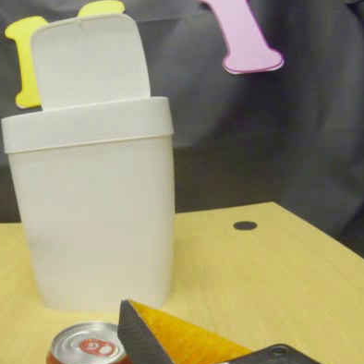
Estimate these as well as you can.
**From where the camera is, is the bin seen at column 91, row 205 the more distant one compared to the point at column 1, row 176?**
nope

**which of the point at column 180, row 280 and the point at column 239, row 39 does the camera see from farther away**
point at column 239, row 39

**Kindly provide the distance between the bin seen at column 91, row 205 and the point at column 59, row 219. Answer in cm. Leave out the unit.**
4.2

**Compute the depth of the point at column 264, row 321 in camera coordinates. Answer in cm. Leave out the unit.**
33.2

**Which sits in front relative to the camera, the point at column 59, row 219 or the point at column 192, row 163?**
point at column 59, row 219

